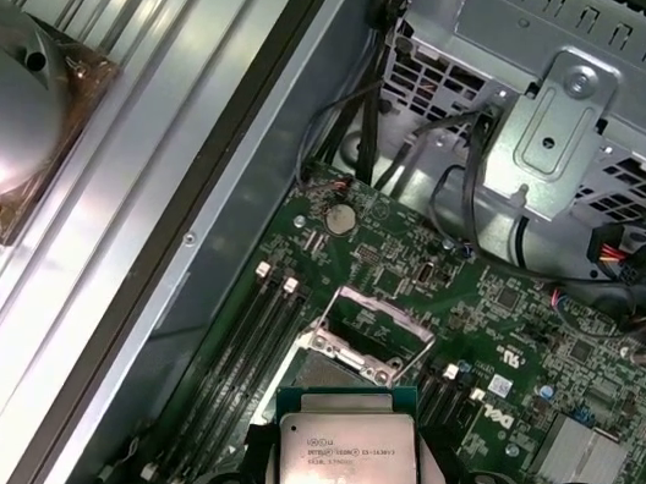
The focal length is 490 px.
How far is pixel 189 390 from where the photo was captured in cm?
31.8

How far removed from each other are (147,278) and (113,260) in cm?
19.8

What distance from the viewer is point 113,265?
0.35m

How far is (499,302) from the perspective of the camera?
321mm

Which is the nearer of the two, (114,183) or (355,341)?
(355,341)

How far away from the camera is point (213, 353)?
1.050 ft

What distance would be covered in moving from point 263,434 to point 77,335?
0.26 metres

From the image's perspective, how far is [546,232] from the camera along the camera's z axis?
338 millimetres

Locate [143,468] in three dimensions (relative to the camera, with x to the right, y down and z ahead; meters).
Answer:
(-0.116, 0.146, 0.305)

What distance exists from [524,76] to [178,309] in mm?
212

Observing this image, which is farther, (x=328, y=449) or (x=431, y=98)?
(x=431, y=98)

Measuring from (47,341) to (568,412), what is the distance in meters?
0.37

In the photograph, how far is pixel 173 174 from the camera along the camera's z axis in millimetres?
358

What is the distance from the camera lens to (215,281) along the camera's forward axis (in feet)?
0.92

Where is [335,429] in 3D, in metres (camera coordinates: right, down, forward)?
(0.004, 0.057, 0.146)

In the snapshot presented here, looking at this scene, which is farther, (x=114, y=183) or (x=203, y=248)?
(x=114, y=183)

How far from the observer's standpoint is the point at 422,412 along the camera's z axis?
30.9 centimetres

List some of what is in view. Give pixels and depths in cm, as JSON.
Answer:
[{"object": "cpu cover", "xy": [366, 323], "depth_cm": 32.1}]
